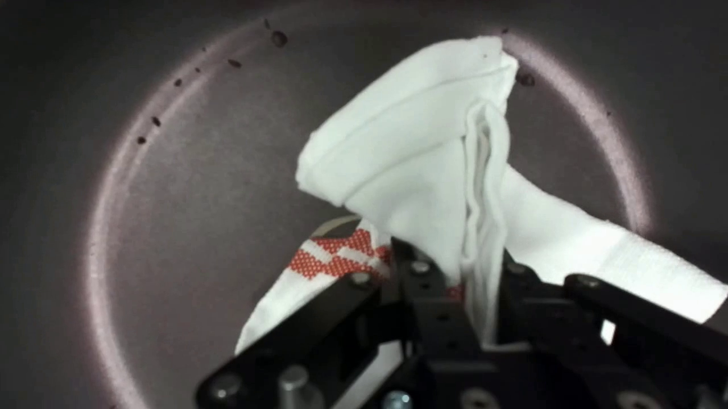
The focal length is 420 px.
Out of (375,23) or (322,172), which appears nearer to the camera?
(322,172)

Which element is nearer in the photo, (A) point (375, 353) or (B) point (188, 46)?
(A) point (375, 353)

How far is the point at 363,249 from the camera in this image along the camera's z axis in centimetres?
14.5

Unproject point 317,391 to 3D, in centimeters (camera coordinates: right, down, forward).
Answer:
(-0.9, 3.8, 8.7)

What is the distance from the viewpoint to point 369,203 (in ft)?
0.456

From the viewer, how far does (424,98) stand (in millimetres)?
135

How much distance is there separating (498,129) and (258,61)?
103 millimetres

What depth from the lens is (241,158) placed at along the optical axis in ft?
0.589

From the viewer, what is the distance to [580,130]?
0.564ft

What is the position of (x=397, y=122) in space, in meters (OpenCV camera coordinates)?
(0.011, -0.027, 0.136)

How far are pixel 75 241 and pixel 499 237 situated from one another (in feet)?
0.552

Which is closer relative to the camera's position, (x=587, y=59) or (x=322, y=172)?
(x=322, y=172)

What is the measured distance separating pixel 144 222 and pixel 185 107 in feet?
0.176

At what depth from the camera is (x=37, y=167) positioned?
0.505ft

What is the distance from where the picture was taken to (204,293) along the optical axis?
0.187 metres

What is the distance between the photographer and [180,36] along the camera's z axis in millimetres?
167

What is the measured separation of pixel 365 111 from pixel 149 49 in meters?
0.093

